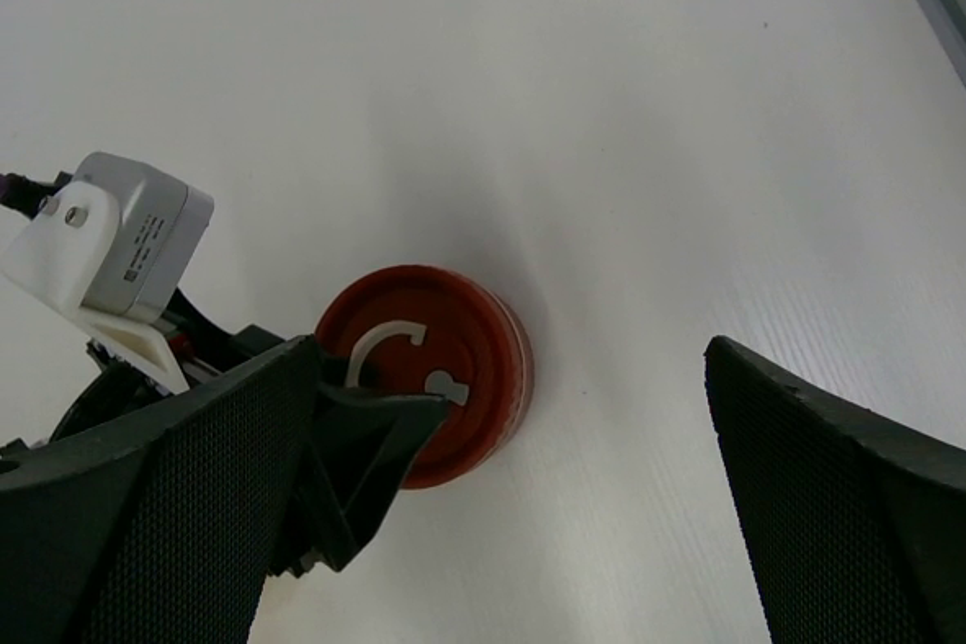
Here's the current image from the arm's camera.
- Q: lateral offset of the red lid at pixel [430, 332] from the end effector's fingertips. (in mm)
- 44 millimetres to the left
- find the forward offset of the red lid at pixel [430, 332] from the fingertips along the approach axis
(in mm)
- 104 millimetres
